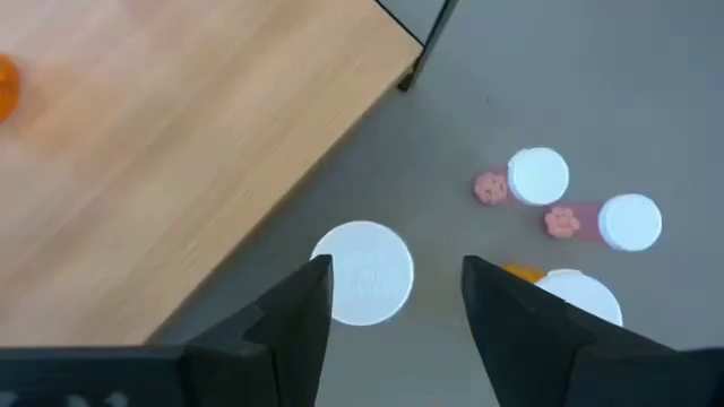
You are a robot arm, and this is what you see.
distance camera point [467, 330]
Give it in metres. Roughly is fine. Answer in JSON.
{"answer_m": 0.23}
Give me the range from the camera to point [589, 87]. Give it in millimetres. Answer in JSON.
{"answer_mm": 240}
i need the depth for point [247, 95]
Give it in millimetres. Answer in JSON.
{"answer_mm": 179}
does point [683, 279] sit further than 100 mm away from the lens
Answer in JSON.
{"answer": true}
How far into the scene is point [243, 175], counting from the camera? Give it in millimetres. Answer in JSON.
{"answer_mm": 176}
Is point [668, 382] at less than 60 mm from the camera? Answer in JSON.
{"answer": true}
